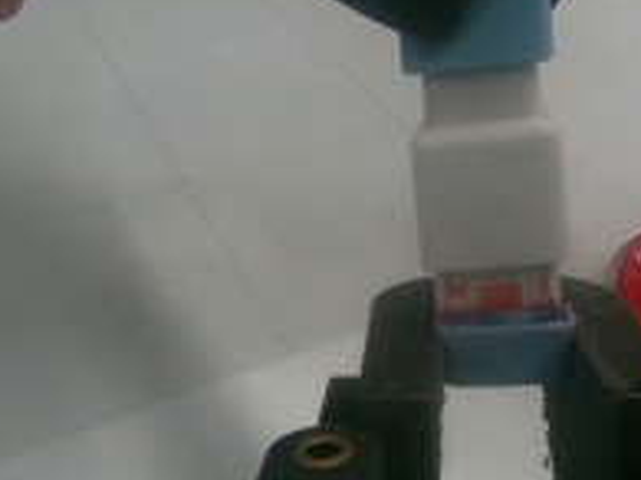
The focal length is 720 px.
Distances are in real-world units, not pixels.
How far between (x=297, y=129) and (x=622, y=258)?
14.5 centimetres

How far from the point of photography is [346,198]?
0.255 metres

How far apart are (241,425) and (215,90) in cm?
18.4

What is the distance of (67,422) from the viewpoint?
0.185m

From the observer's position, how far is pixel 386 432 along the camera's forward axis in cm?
7.1

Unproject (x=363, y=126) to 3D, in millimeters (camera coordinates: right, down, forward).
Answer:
(18, -46, 295)

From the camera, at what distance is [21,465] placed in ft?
0.575

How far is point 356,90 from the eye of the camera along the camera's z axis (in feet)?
1.052

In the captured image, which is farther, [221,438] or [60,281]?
[60,281]

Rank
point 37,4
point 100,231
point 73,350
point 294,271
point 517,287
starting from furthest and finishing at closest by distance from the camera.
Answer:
point 37,4, point 100,231, point 294,271, point 73,350, point 517,287

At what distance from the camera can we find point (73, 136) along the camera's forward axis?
29.7 cm

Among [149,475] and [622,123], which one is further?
[622,123]

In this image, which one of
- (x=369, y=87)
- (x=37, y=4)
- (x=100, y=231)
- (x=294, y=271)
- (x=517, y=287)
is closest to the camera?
(x=517, y=287)

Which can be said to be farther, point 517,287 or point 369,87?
point 369,87

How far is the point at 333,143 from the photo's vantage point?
11.21 inches

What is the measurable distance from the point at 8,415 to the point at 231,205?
0.100m

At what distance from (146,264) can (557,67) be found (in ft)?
0.699

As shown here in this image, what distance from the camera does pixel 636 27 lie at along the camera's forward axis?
367 mm

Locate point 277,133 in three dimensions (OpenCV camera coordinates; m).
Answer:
(-0.015, -0.042, 0.293)

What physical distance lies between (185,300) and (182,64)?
162mm

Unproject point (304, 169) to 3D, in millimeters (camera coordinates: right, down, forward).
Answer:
(-5, -26, 271)

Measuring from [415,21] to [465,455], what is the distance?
125mm

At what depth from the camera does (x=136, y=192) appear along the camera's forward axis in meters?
0.265
